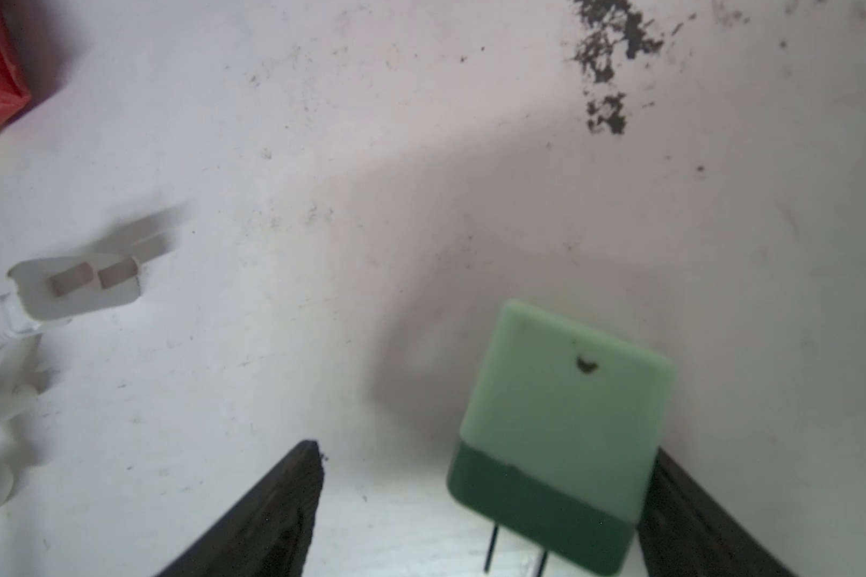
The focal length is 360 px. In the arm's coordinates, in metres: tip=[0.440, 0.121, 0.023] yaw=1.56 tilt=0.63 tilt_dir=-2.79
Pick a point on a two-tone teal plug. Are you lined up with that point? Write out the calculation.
Two-tone teal plug: pixel (579, 510)
Spot straight below the gripper: (471, 457)
Error right in the picture: about 0.027 m
Error up in the picture: about -0.005 m
Picture right, in the arm's axes = (cos(yaw), sin(yaw)) = (cos(1.56), sin(1.56)) = (0.011, 1.000)
Picture up, in the arm's axes = (-sin(yaw), cos(yaw)) = (-1.000, 0.011)
Move = error right * picture right + error up * picture up = 0.027 * (0.011, 1.000) + (-0.005) * (-1.000, 0.011) = (0.005, 0.027) m
New position = tip + move = (0.440, 0.121) + (0.005, 0.027) = (0.445, 0.148) m
Distance to move = sqrt(0.005^2 + 0.027^2) = 0.027 m
Lined up (within 0.02 m)? 0.027 >= 0.02, so no
